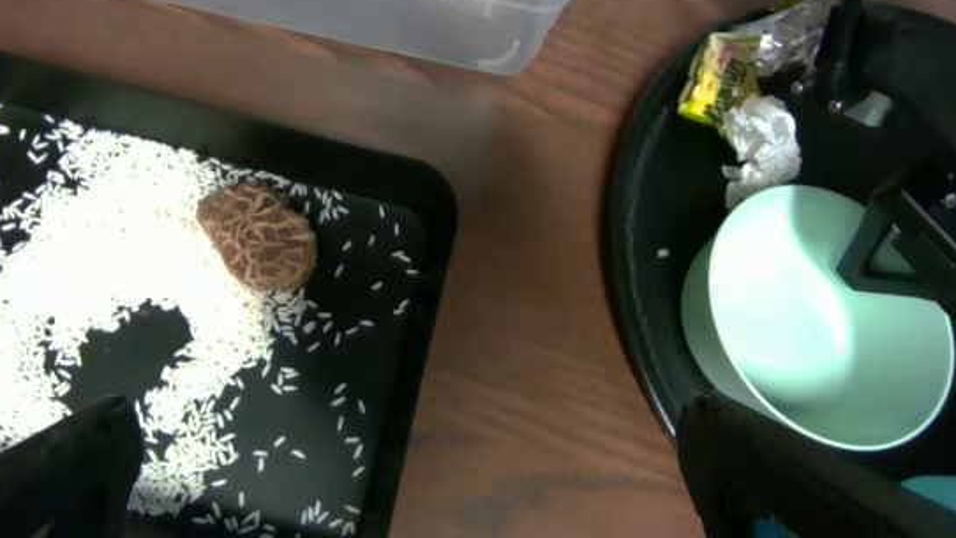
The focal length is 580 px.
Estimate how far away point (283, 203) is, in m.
0.277
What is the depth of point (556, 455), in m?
0.274
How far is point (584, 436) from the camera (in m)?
0.278
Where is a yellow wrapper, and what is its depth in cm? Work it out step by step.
Pixel: (722, 69)
Opposite edges: (708, 124), (740, 34)
Span in the image = sqrt((740 - 708)^2 + (124 - 34)^2) = 96 px
Actual span ≈ 5.6 cm
Distance from the camera = focal length * actual span / span in the image = 580 * 5.6 / 96 = 33.8 cm
